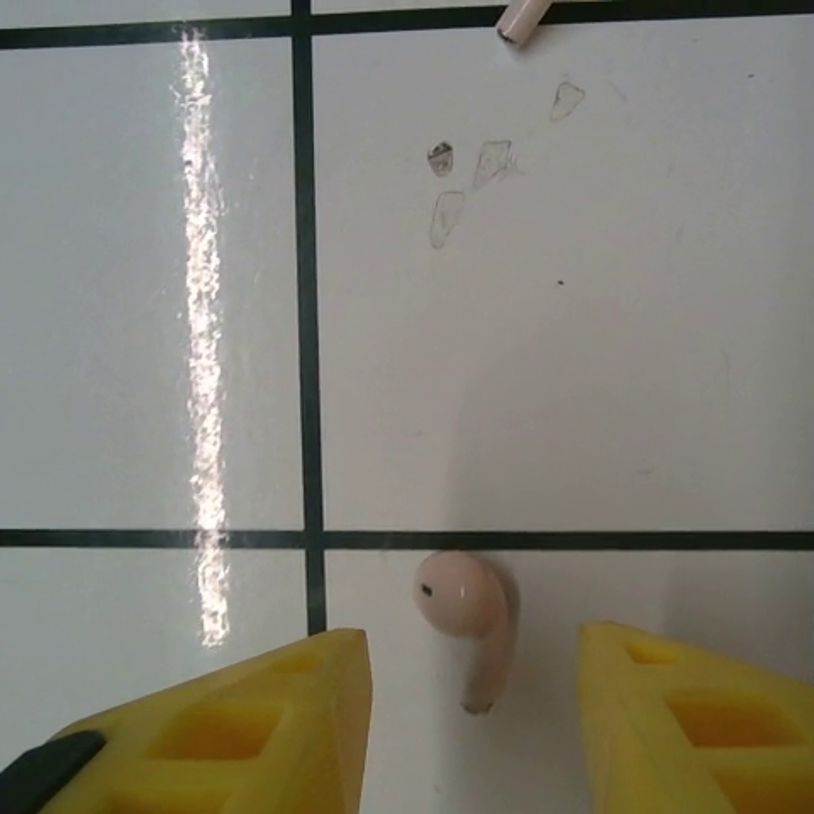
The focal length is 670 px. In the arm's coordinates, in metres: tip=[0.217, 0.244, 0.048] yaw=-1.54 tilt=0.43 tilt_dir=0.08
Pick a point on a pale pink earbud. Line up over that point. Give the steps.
Pale pink earbud: pixel (465, 597)
Where the gripper would land: (473, 585)
Gap right in the picture ≈ -0.001 m
Gap up in the picture ≈ -0.002 m
Picture right, in the arm's axes = (cos(yaw), sin(yaw)) = (cos(-1.54), sin(-1.54)) = (0.031, -1.000)
Picture up, in the arm's axes = (-sin(yaw), cos(yaw)) = (1.000, 0.031)
Move = gap right × picture right + gap up × picture up = -0.001 × (0.031, -1.000) + (-0.002) × (1.000, 0.031) = (-0.002, 0.001) m
New position = tip + move = (0.217, 0.244) + (-0.002, 0.001) = (0.215, 0.245) m
Length of the move = √((-0.002)² + 0.001²) = 0.002 m
Already lined up (within 0.02 m)? 0.002 < 0.02, so yes
